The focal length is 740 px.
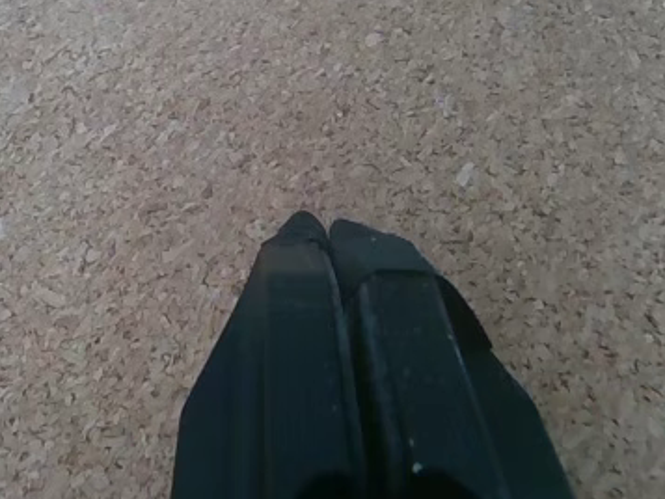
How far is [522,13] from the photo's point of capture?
134mm

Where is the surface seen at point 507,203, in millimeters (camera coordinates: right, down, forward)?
(26, -7, 111)

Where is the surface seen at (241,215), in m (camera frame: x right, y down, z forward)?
(-0.014, -0.005, 0.114)

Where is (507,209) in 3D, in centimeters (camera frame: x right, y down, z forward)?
(2.6, -0.6, 11.1)

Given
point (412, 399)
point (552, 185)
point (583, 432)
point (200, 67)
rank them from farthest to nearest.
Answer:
point (200, 67) > point (552, 185) > point (583, 432) > point (412, 399)

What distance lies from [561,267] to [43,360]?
74mm

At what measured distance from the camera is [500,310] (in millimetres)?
102

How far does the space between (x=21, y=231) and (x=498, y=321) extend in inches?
2.98

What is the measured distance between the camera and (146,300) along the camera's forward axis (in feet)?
0.35

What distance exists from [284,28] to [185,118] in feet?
0.09

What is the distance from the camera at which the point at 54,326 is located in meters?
0.11

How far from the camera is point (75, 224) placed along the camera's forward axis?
0.383 ft

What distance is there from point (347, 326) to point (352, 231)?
0.083ft

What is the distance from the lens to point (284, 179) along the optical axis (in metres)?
0.12

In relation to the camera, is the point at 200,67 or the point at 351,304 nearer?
the point at 351,304

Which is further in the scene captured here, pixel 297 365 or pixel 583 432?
pixel 583 432

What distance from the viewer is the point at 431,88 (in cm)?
12.6

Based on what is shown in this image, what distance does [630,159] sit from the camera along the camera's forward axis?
114 mm

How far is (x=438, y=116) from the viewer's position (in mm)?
122

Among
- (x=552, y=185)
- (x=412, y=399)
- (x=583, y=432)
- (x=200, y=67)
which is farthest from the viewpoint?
(x=200, y=67)

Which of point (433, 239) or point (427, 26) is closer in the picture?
point (433, 239)
